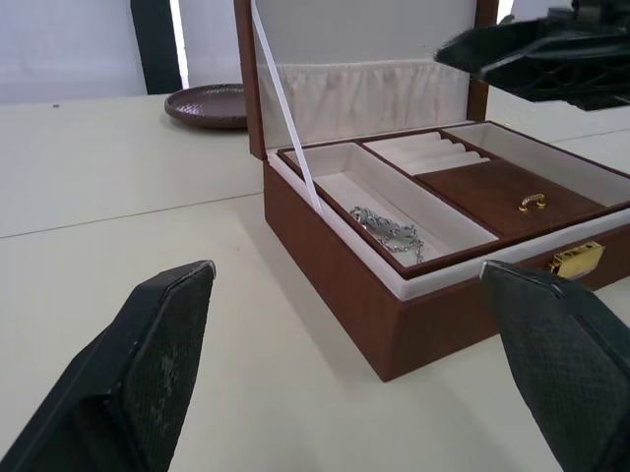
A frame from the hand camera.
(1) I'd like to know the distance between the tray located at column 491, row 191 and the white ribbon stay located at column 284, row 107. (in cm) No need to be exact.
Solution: The distance is about 14 centimeters.
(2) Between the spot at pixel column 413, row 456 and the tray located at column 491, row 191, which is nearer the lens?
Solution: The nearer one is the spot at pixel column 413, row 456.
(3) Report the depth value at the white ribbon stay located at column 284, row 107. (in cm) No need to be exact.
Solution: I'd estimate 23 centimeters.
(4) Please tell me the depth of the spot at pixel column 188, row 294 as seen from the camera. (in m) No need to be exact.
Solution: Somewhere near 0.08 meters.
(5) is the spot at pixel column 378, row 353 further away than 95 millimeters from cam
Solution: Yes
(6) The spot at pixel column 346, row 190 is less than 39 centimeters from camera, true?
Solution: Yes
